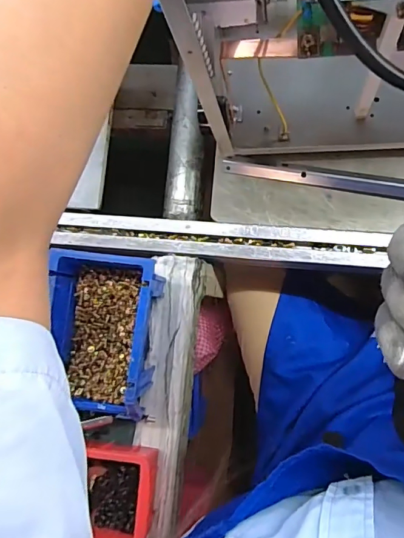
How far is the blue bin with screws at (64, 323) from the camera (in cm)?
43.9
